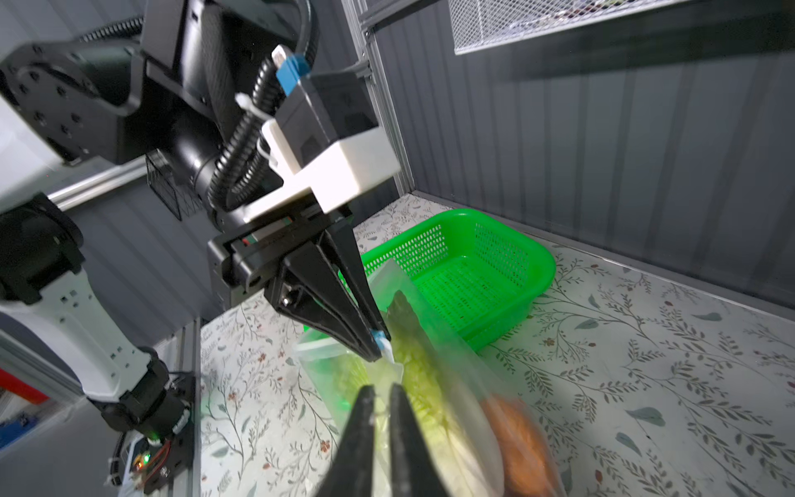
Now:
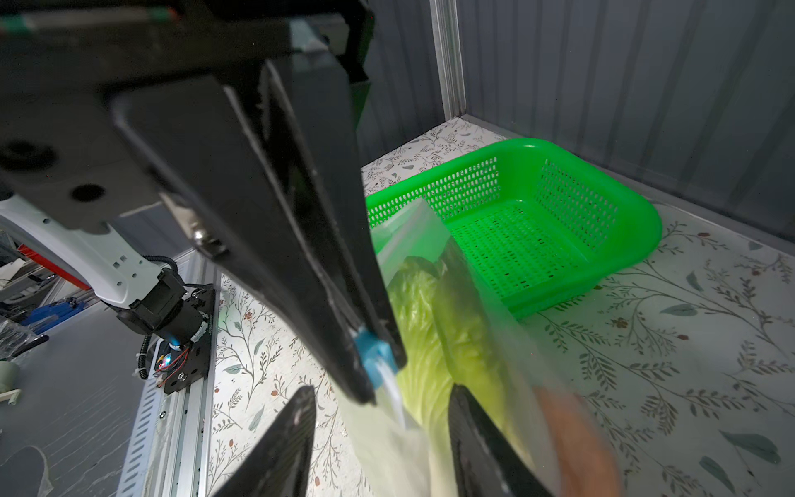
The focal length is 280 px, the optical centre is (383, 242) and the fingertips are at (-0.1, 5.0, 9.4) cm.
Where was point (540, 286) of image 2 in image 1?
[482, 318]
